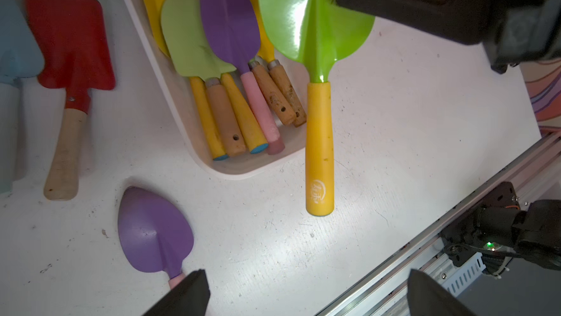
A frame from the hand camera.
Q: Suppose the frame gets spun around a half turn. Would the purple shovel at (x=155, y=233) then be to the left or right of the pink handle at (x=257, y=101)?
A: right
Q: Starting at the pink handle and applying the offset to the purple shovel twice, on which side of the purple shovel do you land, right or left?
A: left
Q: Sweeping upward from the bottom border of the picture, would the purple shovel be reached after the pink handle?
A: no
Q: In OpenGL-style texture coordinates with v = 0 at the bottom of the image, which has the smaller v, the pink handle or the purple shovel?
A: the purple shovel
